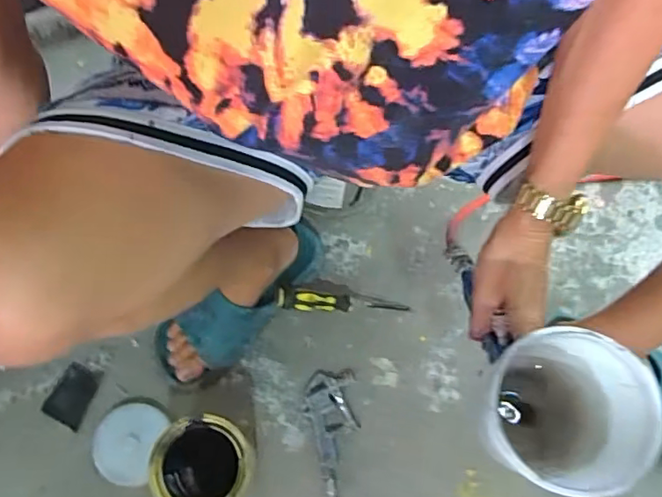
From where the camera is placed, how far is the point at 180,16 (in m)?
0.24

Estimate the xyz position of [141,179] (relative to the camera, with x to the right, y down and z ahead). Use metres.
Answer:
(-0.117, -0.041, 0.333)

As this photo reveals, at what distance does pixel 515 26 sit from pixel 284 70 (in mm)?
125

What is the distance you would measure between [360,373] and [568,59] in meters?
0.47

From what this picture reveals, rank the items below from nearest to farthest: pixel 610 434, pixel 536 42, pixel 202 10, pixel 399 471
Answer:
pixel 202 10 < pixel 536 42 < pixel 610 434 < pixel 399 471

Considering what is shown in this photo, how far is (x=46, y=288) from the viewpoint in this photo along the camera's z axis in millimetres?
276

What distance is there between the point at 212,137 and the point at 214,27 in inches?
4.91

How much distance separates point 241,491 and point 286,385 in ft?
0.58

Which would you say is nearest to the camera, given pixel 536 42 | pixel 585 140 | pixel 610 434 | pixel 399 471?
pixel 536 42

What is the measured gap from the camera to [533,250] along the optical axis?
43.8 cm

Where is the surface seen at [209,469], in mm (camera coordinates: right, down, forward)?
(-168, 305, 733)

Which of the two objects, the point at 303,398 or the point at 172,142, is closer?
the point at 172,142

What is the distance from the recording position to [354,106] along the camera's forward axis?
0.963ft

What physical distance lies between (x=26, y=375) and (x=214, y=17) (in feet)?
2.01

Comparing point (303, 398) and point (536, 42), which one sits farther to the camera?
point (303, 398)

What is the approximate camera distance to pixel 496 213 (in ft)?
2.66

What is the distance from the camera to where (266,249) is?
624 mm

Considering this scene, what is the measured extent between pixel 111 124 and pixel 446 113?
20.0 cm

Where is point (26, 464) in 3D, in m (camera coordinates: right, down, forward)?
(-0.382, 0.271, 0.659)

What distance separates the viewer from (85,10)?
0.821ft

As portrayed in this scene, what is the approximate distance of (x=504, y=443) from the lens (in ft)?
1.01

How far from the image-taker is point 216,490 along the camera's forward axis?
28.66 inches
